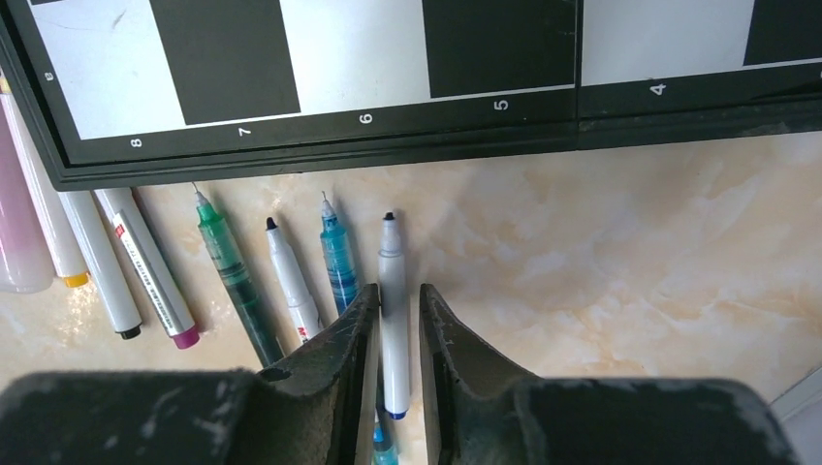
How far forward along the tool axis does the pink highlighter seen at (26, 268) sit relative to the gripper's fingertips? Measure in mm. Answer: 13
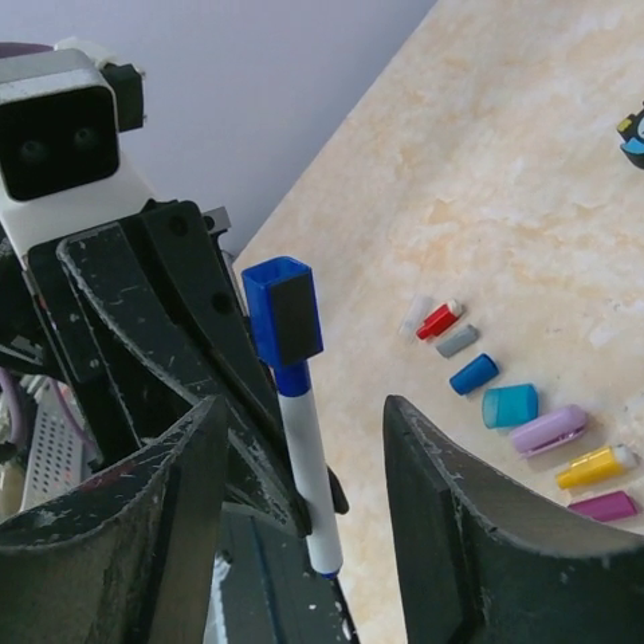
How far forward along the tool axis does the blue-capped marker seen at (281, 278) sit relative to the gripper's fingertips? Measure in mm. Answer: 10
